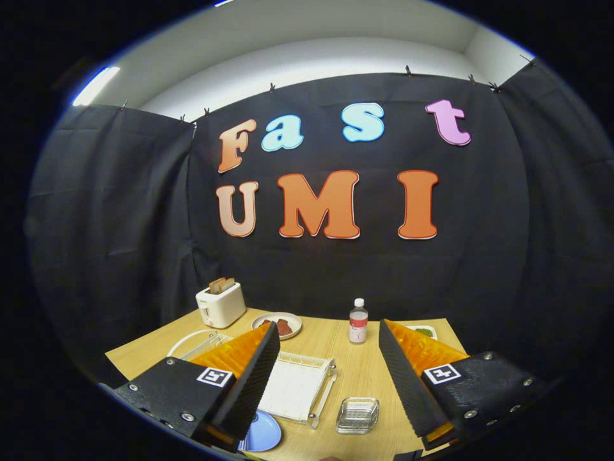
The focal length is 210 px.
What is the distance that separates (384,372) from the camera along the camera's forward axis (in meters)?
0.40

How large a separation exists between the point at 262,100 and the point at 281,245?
2.954 feet

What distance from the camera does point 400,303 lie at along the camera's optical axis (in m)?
0.74

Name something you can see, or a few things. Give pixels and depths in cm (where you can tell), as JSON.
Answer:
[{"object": "clear dish", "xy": [357, 414]}, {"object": "food dish", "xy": [290, 324], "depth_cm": 71.8}]

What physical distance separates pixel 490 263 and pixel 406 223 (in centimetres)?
41.9

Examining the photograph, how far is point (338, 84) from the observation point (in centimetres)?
77.6

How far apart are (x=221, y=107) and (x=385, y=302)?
5.073ft

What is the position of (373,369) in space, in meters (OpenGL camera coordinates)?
(0.167, -0.428, -0.422)

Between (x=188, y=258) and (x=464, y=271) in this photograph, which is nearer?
(x=464, y=271)

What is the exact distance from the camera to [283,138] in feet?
2.91

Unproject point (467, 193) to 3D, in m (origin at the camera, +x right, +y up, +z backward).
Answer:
(0.610, 0.173, -0.624)

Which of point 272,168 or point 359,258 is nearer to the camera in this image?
point 359,258

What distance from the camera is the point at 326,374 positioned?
384 mm

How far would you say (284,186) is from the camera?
894mm

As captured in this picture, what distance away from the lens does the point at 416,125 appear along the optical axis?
0.68m

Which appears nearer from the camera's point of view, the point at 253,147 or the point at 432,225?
the point at 432,225

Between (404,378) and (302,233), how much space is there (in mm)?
815

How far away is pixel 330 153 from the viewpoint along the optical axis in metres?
0.81
